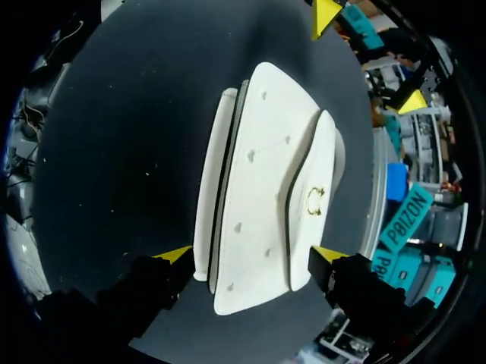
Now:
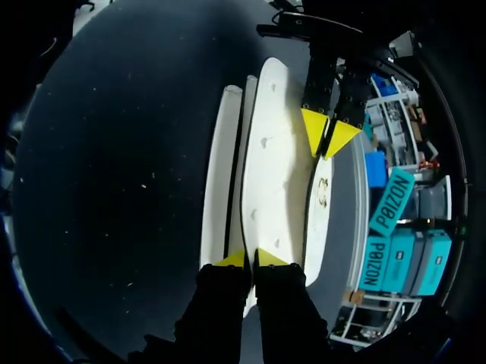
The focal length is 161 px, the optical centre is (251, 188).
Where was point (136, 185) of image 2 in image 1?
[141, 173]
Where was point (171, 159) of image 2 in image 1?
[173, 152]
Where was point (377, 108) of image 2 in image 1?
[409, 118]
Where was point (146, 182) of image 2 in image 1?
[150, 171]
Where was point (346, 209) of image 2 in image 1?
[355, 218]
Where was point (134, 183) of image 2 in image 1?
[139, 171]
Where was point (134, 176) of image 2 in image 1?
[140, 164]
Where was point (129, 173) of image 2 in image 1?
[136, 161]
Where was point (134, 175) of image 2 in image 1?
[140, 163]
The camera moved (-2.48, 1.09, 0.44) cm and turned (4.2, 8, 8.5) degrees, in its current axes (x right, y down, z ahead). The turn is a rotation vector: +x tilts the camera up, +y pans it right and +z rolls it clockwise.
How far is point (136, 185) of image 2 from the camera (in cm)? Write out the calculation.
In image 1: (141, 173)
Lens distortion: too large to triangulate
Depth by eye ≈ 9.0 cm
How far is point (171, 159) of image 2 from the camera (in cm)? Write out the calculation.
In image 1: (173, 152)
Lens distortion: too large to triangulate
Depth by eye ≈ 10.9 cm
